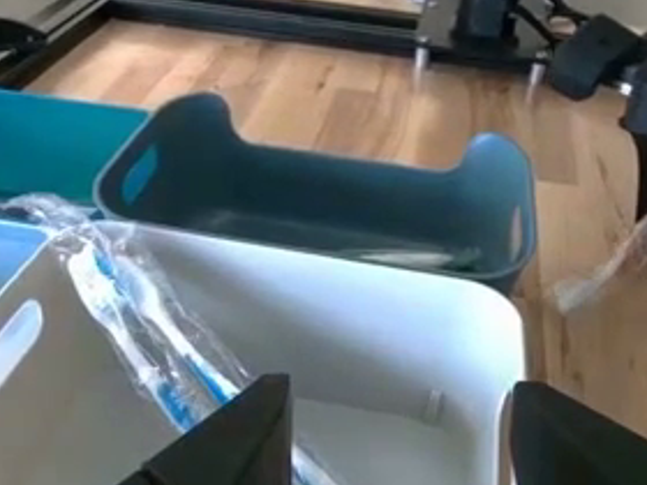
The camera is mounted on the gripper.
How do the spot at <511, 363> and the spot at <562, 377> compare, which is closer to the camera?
The spot at <511, 363>
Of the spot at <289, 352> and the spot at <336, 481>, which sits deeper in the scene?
The spot at <289, 352>
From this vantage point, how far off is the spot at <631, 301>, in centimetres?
43.1 cm
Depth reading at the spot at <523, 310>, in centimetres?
42.0 cm
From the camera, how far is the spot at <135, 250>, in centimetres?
31.6 cm
